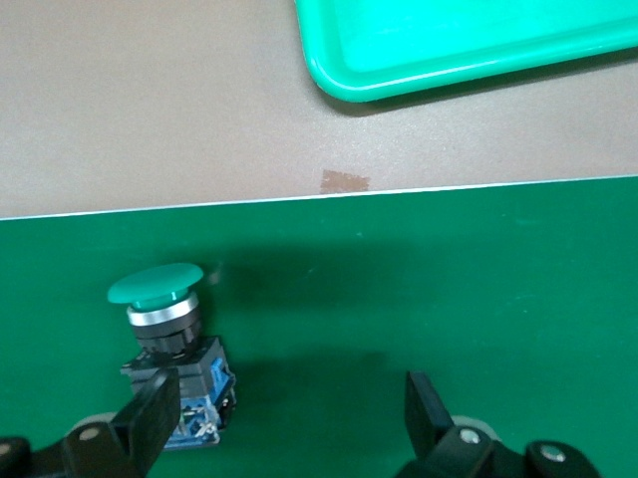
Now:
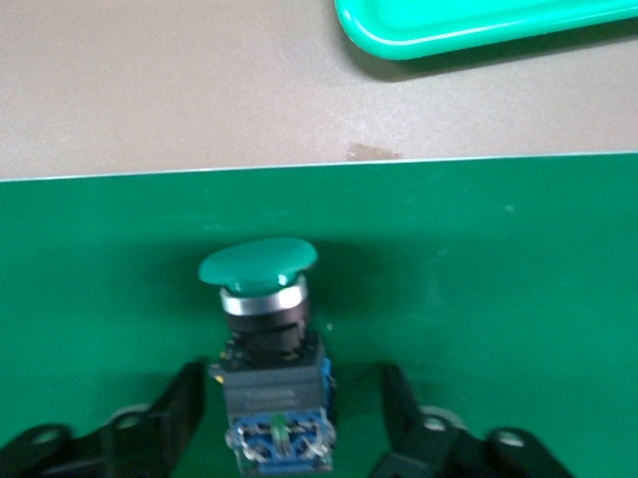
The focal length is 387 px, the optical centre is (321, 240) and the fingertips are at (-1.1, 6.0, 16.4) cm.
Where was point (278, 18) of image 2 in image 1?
[260, 65]
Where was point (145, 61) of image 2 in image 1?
[144, 104]
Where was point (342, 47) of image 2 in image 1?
[314, 88]
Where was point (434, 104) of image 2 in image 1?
[395, 134]
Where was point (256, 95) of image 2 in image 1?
[242, 131]
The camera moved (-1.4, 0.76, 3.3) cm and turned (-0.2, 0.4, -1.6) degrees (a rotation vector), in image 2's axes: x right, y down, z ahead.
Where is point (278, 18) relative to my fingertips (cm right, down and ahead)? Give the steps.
Same point in image 1: (260, 65)
Lens distortion: small
With the camera's turn undone = (260, 65) rotated by (0.2, -0.4, 1.6) degrees = (262, 62)
Parallax in y = 62 - 18 = 44 px
Pixels from centre = 62 - 240 = -178 px
Depth = (focal length × move down - pixels from centre × move ahead) / parallax = (387 × 0.76 - (-178) × 3.3) / 44 = (294.12 - (-587.4)) / 44 = 881.52 / 44 = 20.0 cm
Right of the camera = (x - centre x) × depth / focal length = (278 - 321) × 20.0 / 387 = -2.2 cm
Down from the camera = (y - centre y) × depth / focal length = (18 - 240) × 20.0 / 387 = -11.5 cm
Offset = (right, down, depth) - fingertips = (-2.2, -11.5, 20.0) - (-1.1, 6.0, 16.4) = (-1.1, -17.5, 3.6) cm
Would the fingertips close on that exact spot? no
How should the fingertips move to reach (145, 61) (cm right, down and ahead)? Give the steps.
Same point in image 1: (144, 104)
Lens distortion: small
With the camera's turn undone = (144, 104) rotated by (0.2, -0.4, 1.6) degrees = (144, 97)
Parallax in y = 97 - 61 = 36 px
Pixels from centre = 97 - 240 = -143 px
Depth = (focal length × move down - pixels from centre × move ahead) / parallax = (387 × 0.76 - (-143) × 3.3) / 36 = (294.12 - (-471.9)) / 36 = 766.02 / 36 = 21.3 cm
Right of the camera ≈ -9.8 cm
Down from the camera ≈ -10.0 cm
Offset = (right, down, depth) - fingertips = (-9.8, -10.0, 21.3) - (-1.1, 6.0, 16.4) = (-8.7, -16.0, 4.9) cm
Would the fingertips close on that exact spot? no
